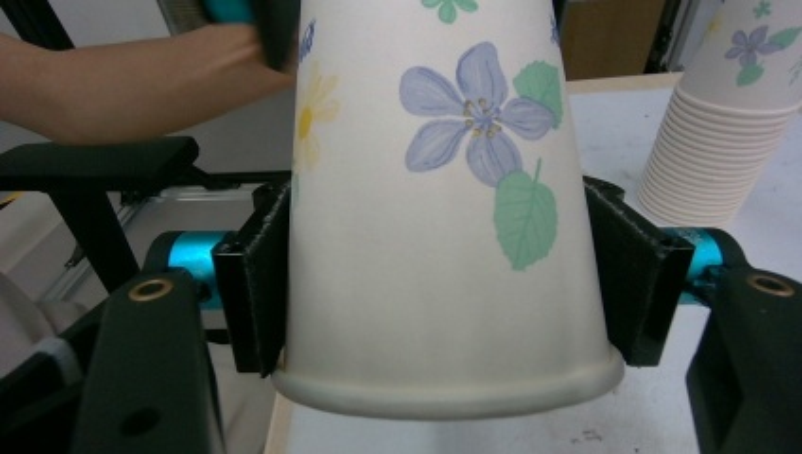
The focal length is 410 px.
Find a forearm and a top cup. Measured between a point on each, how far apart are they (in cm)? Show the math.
Forearm: pixel (125, 91), depth ~ 32.2 cm
Top cup: pixel (742, 76), depth ~ 26.1 cm
Gap across the image ~ 43.7 cm
Depth gap = 32.2 - 26.1 = 6.1 cm
Straight-line distance = sqrt(gap across the image**2 + depth gap**2) = sqrt(43.7**2 + 6.1**2) = 44.1 cm
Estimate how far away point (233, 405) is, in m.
0.390
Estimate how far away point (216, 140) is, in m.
1.891
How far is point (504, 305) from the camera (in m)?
0.071
